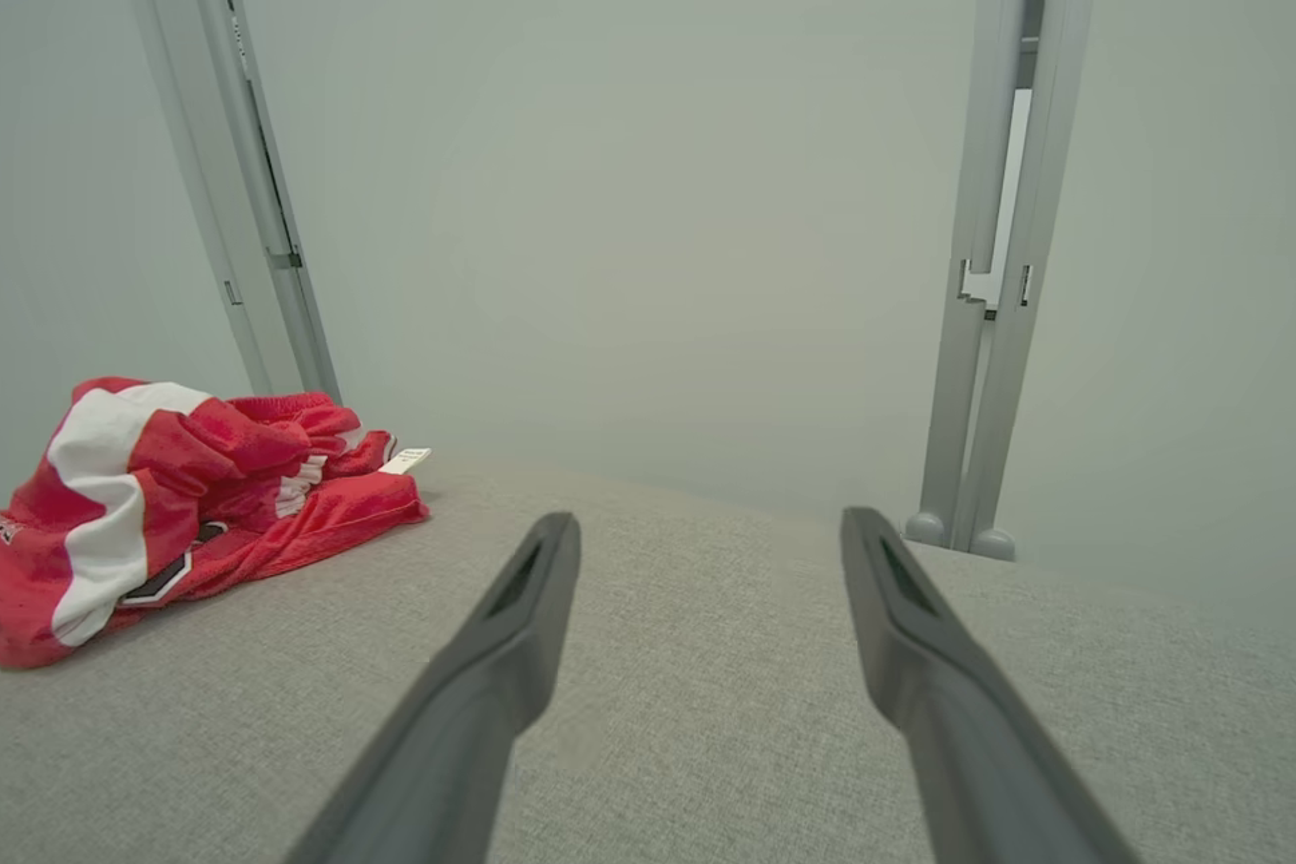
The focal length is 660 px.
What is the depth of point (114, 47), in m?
0.790
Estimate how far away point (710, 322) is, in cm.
74.7
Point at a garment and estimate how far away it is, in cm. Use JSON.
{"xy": [195, 491], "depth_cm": 37.6}
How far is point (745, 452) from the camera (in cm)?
79.0
